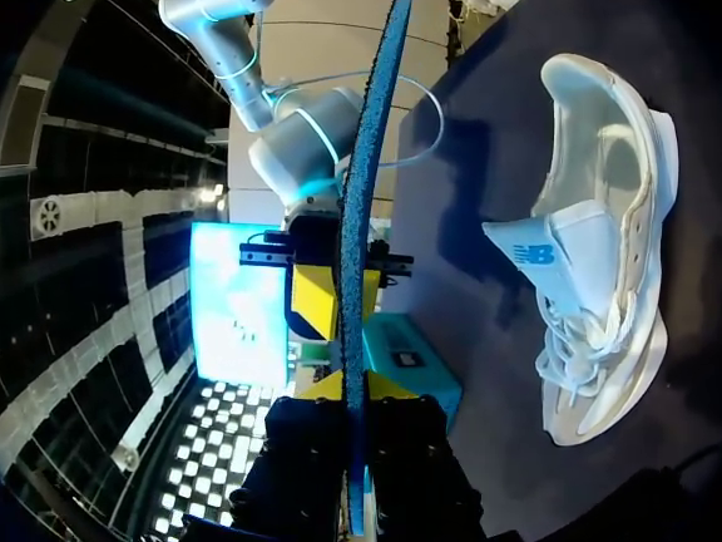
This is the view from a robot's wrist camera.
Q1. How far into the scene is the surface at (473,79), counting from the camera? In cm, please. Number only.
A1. 37.7

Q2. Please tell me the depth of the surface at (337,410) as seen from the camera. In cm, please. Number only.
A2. 7.1

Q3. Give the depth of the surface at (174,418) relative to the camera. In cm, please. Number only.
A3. 414.8

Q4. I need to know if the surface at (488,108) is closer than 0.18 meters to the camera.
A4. no

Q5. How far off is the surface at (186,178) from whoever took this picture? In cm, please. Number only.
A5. 460.8

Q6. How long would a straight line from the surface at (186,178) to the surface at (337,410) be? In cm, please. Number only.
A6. 625.8

